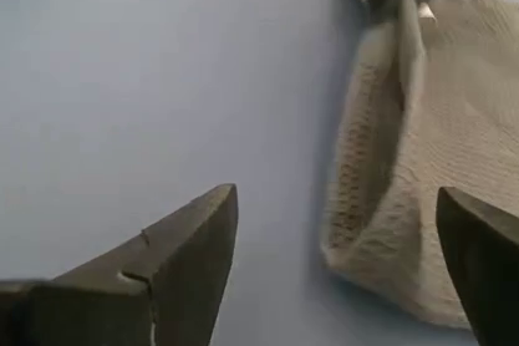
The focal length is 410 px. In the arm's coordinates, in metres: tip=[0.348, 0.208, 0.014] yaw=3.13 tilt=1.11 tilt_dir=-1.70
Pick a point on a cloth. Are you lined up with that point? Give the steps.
Cloth: at (513, 108)
Where the gripper would land, going straight down: (316, 238)
Gap right in the picture ~ 0.108 m
Gap up in the picture ~ 0.087 m
Picture right, in the arm's axes = (cos(yaw), sin(yaw)) = (cos(3.13), sin(3.13)) = (-1.000, 0.012)
Picture up, in the arm's axes = (-sin(yaw), cos(yaw)) = (-0.012, -1.000)
Move = gap right * picture right + gap up * picture up = 0.108 * (-1.000, 0.012) + 0.087 * (-0.012, -1.000) = (-0.109, -0.086) m
Target = tip + move = (0.348, 0.208) + (-0.109, -0.086) = (0.239, 0.122) m
Distance to move = sqrt((-0.109)**2 + (-0.086)**2) = 0.139 m
Lined up (within 0.02 m)? 0.139 >= 0.02, so no
